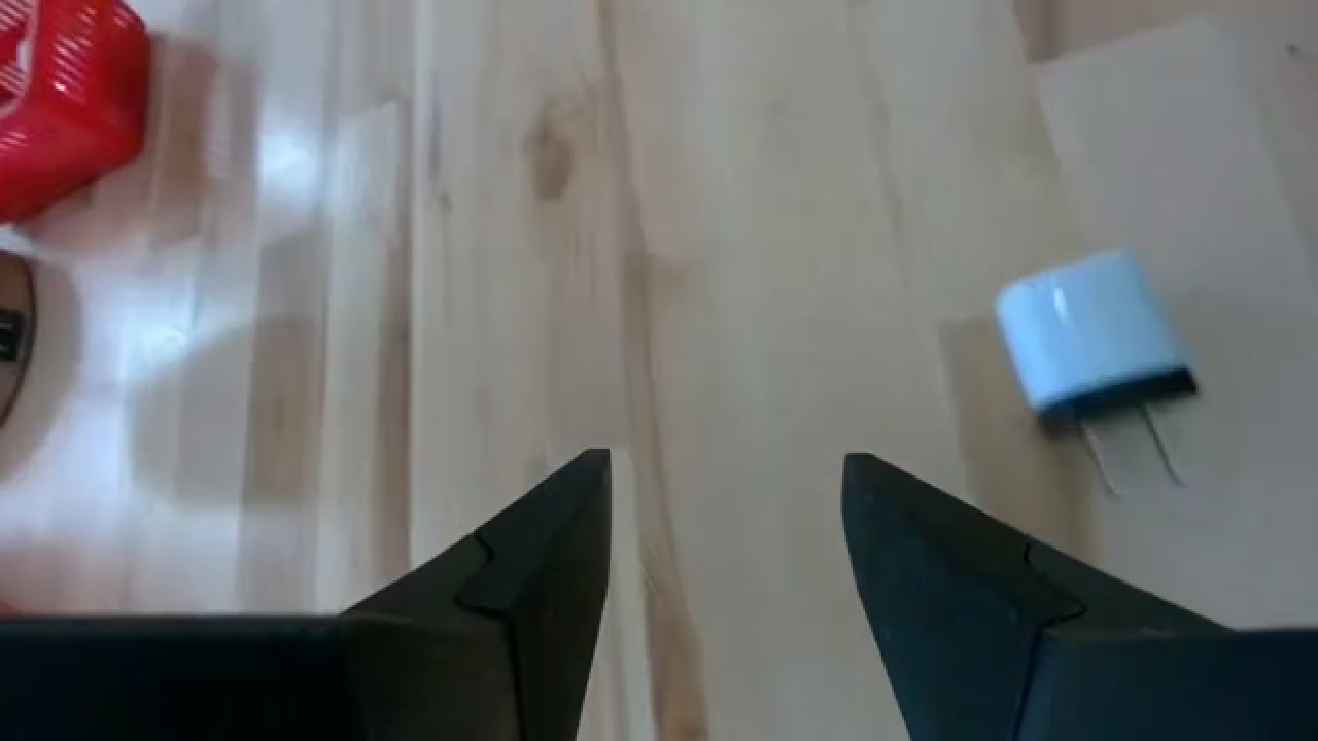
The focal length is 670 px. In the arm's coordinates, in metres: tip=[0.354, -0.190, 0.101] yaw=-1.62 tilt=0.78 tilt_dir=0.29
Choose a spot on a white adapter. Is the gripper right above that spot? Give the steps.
White adapter: pixel (1090, 338)
Where the gripper would land: (797, 551)
Error right in the image ~ 0.071 m
Error up in the image ~ 0.039 m
Image right, in the arm's axes = (cos(yaw), sin(yaw)) = (cos(-1.62), sin(-1.62)) = (-0.049, -0.999)
Image up, in the arm's axes = (-sin(yaw), cos(yaw)) = (0.999, -0.049)
Move = error right * image right + error up * image up = 0.071 * (-0.049, -0.999) + 0.039 * (0.999, -0.049) = (0.035, -0.073) m
Target = tip + move = (0.354, -0.190) + (0.035, -0.073) = (0.389, -0.263) m
Distance to move = sqrt(0.035**2 + (-0.073)**2) = 0.081 m
Lined up (within 0.02 m)? 0.081 >= 0.02, so no
